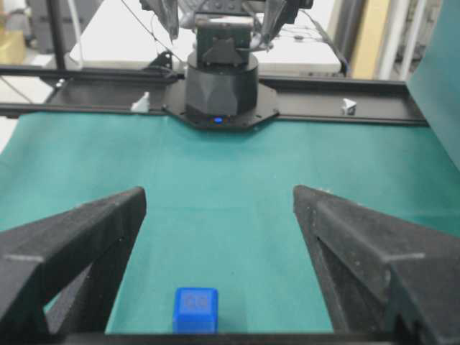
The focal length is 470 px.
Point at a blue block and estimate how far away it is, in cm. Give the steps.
Location: (197, 303)
Endpoints: (174, 310), (217, 310)
Size in pixels = 217 − 174 = 43 px
True size ≈ 3.8 cm
Depth = focal length × true size ÷ size in pixels = 470 × 3.8 ÷ 43 = 41.5 cm
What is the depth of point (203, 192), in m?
0.609
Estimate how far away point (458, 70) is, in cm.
69.4
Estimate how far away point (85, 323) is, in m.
0.117
